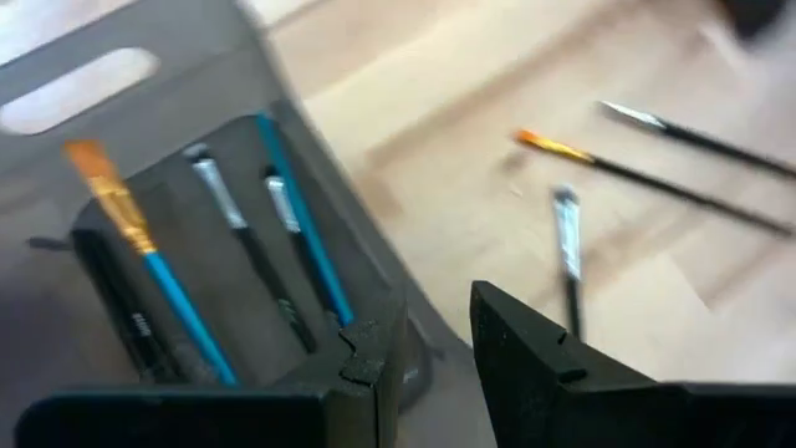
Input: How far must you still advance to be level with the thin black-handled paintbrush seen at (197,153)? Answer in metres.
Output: 0.114
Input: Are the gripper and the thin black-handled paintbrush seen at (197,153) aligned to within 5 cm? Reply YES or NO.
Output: NO
